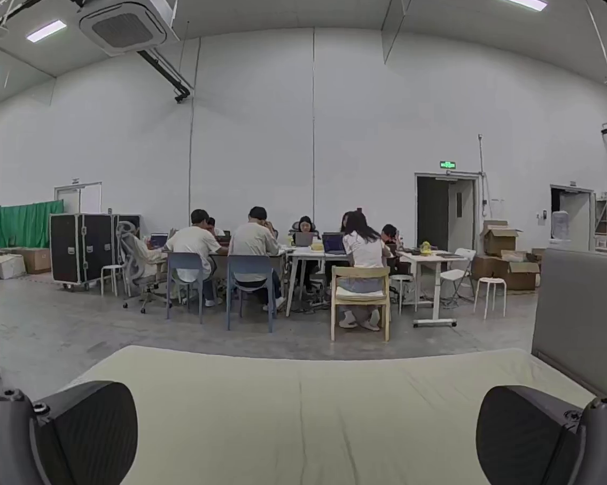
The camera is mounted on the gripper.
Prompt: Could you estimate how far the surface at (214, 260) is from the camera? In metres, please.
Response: ~3.479 metres

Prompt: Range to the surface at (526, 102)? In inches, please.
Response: ~221.9 inches

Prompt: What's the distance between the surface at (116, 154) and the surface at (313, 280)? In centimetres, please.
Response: ~546.8 centimetres

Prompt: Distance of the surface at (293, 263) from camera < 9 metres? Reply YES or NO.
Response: YES

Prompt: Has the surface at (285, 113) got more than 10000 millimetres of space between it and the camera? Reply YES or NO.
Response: NO

